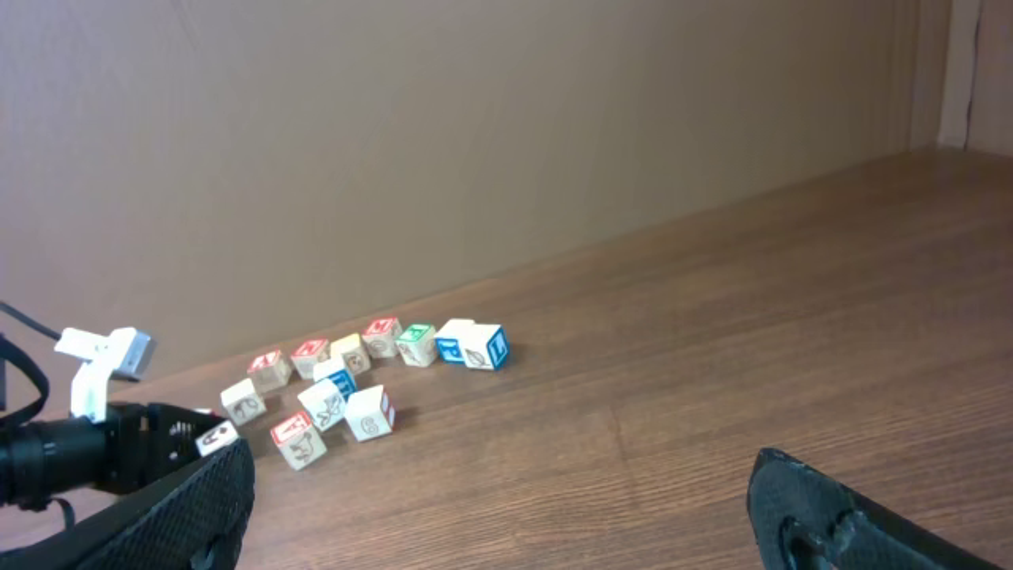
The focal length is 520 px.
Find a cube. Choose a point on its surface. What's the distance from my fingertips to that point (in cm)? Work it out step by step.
Where the fingertips would meet: pixel (500, 472), depth: about 9.5 cm
Cube: pixel (293, 434), depth: about 40.6 cm
Ahead = object depth - fingertip depth = 40.6 - 9.5 = 31.1 cm
Right of the fingertips: about -16.5 cm
Down from the fingertips: about 8.5 cm
Straight-line distance = sqrt(ahead^2 + right^2 + down^2) = sqrt(31.1^2 + (-16.5)^2 + 8.5^2) = 36.2 cm
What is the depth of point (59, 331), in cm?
63.2
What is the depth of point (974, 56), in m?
0.535
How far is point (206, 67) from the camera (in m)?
0.521
